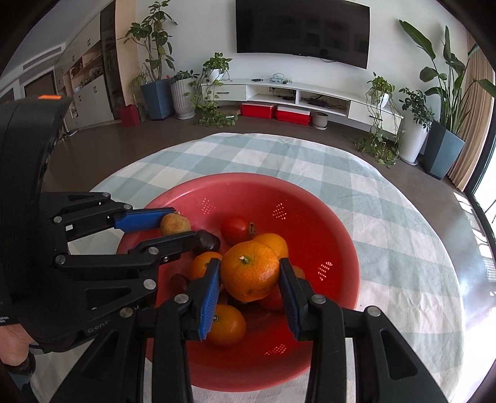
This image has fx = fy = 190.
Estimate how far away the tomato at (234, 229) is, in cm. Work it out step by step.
Real size ≈ 3.4 cm
Edge pixels: (221, 234), (253, 224)
Size in pixels = √((253 − 221)² + (234 − 224)²) = 34 px
Distance = focal length × real size / size in pixels = 190 × 3.4 / 34 = 19.0 cm
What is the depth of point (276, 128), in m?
1.64
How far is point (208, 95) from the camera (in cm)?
166.7
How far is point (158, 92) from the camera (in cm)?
174.0
